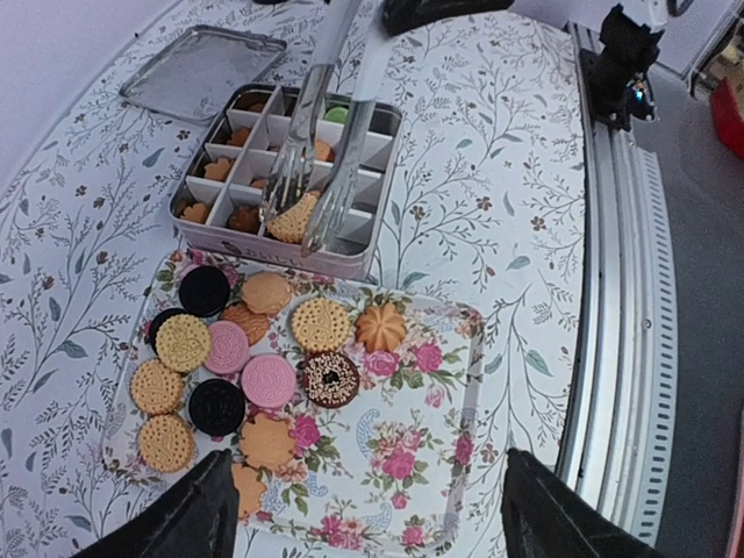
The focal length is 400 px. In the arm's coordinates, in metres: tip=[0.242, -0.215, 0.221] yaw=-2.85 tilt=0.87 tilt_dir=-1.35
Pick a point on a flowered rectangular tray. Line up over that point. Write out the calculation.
Flowered rectangular tray: at (373, 483)
Spot straight below the gripper: (350, 453)
Offset right in the picture ≈ 0.018 m
Offset up in the picture ≈ -0.023 m
Picture right, in the arm's axes = (cos(yaw), sin(yaw)) = (cos(-2.85), sin(-2.85)) = (-0.958, -0.287)
Picture up, in the arm's axes = (-sin(yaw), cos(yaw)) = (0.287, -0.958)
Move = offset right × picture right + offset up × picture up = 0.018 × (-0.958, -0.287) + (-0.023) × (0.287, -0.958) = (-0.024, 0.017) m
Goal = tip + move = (0.242, -0.215) + (-0.024, 0.017) = (0.218, -0.198) m
Length of the move = √((-0.024)² + 0.017²) = 0.029 m
Lined up before the move (within 0.02 m)? 0.029 ≥ 0.02, so no
